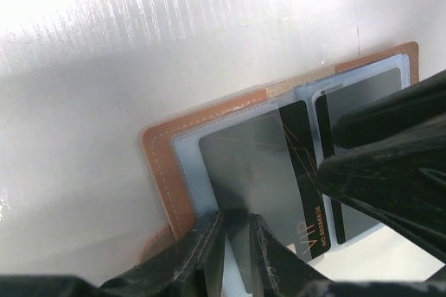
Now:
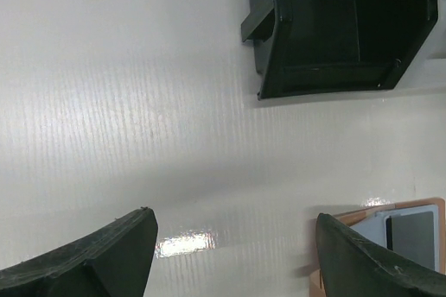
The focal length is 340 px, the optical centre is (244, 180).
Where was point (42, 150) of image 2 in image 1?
out of view
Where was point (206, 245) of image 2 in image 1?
out of view
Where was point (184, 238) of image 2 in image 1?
out of view
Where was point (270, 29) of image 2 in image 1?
out of view
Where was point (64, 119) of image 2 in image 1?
out of view
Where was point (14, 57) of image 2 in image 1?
out of view
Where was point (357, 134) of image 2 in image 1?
out of view
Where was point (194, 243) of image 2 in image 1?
out of view
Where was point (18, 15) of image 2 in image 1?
out of view
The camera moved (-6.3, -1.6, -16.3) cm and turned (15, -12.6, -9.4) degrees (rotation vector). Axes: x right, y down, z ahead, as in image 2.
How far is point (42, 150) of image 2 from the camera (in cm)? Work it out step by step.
Match in image 1: out of view, so can't triangulate
Depth ≈ 23.8 cm
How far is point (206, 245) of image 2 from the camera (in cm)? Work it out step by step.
Match in image 1: out of view, so can't triangulate
Depth ≈ 27.7 cm
